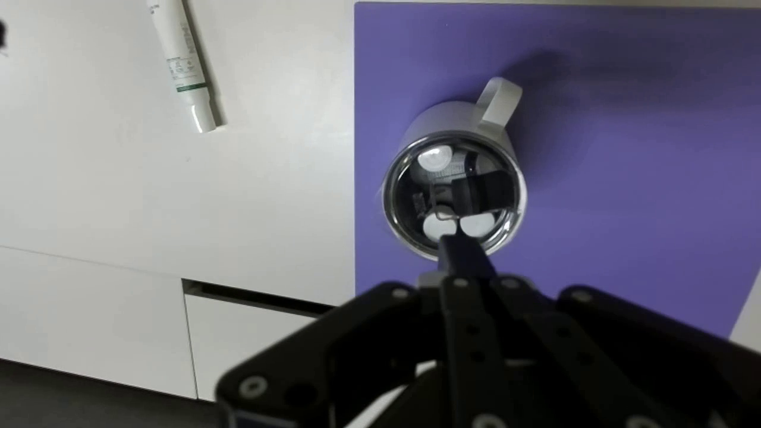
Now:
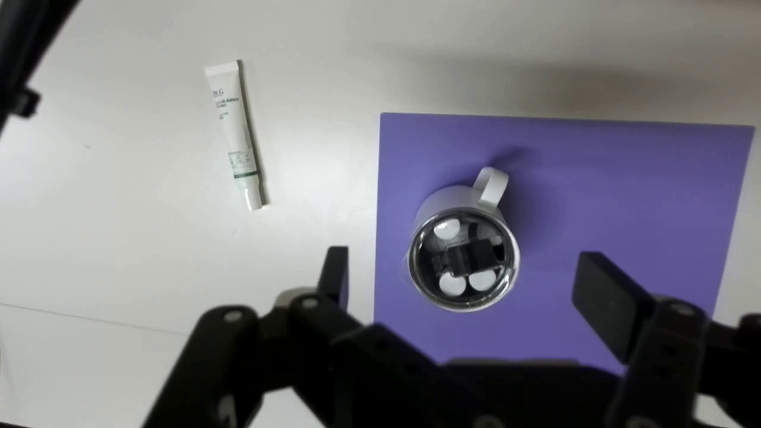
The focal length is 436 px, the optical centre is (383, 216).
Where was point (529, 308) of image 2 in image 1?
[539, 255]
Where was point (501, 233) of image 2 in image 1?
[505, 167]
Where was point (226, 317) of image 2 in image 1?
on the gripper
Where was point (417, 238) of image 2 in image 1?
[394, 168]
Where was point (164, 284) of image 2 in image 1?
[117, 218]
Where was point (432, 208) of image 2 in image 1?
[418, 130]
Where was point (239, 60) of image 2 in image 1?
out of view
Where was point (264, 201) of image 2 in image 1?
[218, 121]
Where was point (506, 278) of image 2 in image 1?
[507, 225]
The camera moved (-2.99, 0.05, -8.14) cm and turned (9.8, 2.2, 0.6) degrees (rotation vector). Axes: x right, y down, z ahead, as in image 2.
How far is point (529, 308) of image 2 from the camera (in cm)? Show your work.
In image 1: (539, 255)
Lens distortion: small
Without the rotation = (539, 255) rotated by (-9.8, -2.2, -0.6) degrees = (526, 329)
Disparity in y = 329 - 308 = 21 px
Pixels from centre = 329 - 216 = 113 px
Depth = (focal length * move down - pixels from centre * move ahead) / disparity = (436 * 0.05 - 113 * (-8.14)) / 21 = (21.8 - (-919.82)) / 21 = 941.62 / 21 = 44.8 cm
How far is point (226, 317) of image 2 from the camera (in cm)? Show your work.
In image 1: it moves with the camera, so can't triangulate
Depth ~ 10.6 cm
